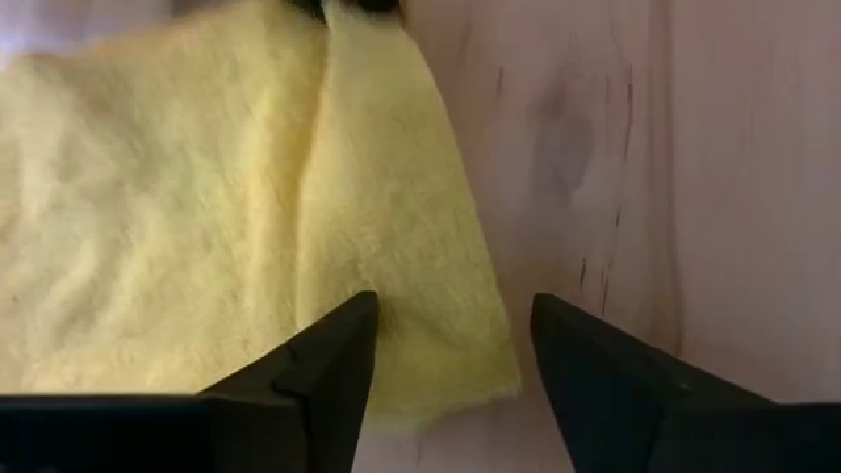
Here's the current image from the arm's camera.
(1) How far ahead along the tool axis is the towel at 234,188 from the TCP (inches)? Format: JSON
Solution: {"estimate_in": 1.3}
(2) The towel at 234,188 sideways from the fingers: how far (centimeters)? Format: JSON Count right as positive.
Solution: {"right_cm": -6.9}
